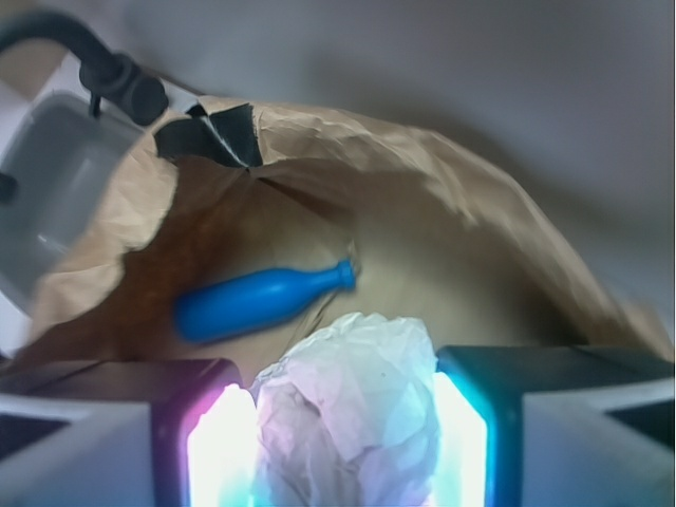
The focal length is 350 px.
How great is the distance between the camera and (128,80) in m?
0.254

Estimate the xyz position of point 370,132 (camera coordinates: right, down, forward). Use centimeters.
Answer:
(1.8, -4.5, 12.5)

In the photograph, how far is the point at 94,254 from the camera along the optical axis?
0.410 feet

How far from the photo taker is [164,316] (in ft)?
0.749

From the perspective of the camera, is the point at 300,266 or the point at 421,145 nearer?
the point at 421,145

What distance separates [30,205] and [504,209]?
0.432 metres

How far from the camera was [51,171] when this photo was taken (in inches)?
13.54

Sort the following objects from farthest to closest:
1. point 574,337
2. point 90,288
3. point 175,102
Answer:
point 175,102 → point 574,337 → point 90,288

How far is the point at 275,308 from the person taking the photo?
0.217m

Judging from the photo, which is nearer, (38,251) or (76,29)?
(76,29)

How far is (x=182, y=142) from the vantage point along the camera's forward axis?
0.125 meters

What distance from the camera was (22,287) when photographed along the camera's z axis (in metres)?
0.304

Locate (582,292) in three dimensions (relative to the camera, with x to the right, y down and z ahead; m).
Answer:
(0.091, 0.012, 0.116)

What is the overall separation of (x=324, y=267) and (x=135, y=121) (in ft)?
0.669

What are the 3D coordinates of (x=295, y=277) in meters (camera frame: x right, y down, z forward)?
(-0.016, 0.012, 0.218)

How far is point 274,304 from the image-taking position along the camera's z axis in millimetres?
216

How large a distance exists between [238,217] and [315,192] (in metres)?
0.055

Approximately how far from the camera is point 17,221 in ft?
1.107

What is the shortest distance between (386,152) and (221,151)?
0.061 metres

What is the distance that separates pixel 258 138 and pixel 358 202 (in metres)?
0.111

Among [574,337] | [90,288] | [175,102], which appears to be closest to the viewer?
[90,288]

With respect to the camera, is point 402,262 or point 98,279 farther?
point 402,262

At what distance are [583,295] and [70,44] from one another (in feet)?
1.027
